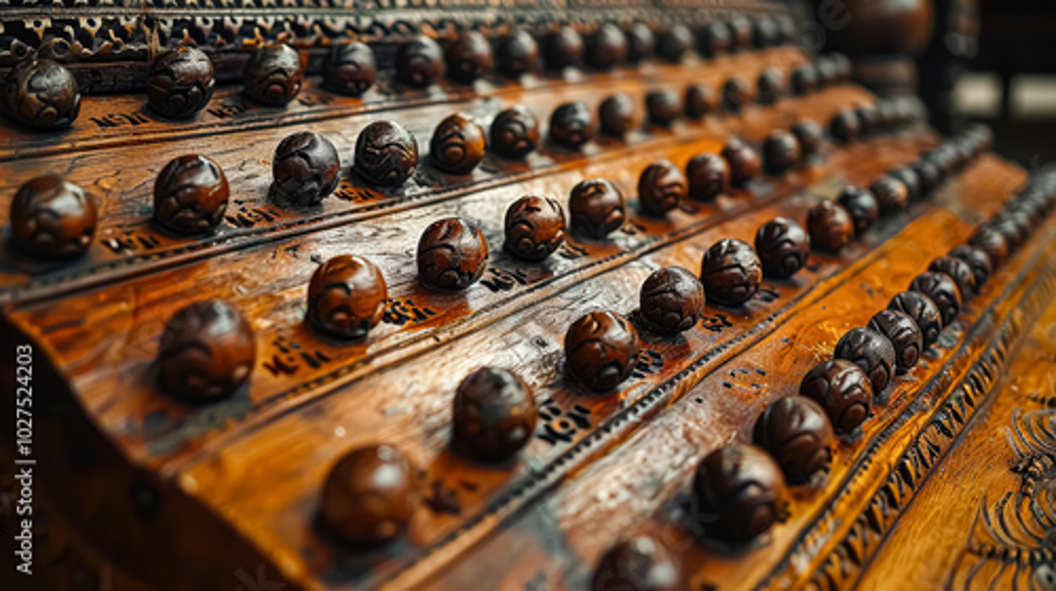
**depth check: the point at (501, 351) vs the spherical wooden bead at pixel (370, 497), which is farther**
point at (501, 351)

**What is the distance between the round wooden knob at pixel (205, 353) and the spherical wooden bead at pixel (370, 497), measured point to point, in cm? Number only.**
5.8

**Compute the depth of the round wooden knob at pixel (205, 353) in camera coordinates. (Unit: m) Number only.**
0.298

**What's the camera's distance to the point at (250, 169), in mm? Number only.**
394

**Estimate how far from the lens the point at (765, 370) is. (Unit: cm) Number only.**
39.5

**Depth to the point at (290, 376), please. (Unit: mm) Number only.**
325

